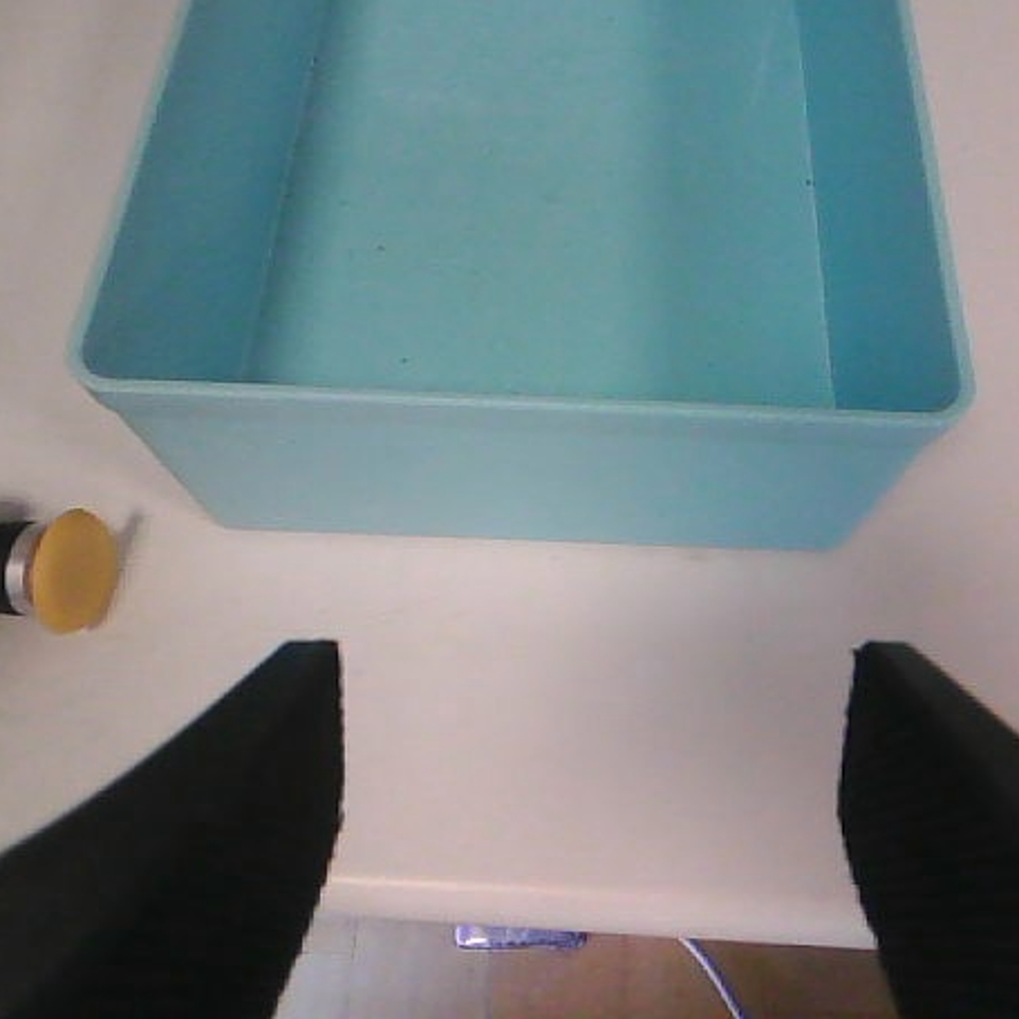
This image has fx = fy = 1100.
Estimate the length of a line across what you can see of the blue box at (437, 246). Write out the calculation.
Actual span: about 23.4 cm
Edge pixels: (113, 246), (943, 246)
Span in the image = 943 - 113 = 830 px
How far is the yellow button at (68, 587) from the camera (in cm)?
33.9
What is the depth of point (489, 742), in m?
0.347
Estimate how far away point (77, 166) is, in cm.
45.1
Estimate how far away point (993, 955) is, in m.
0.082
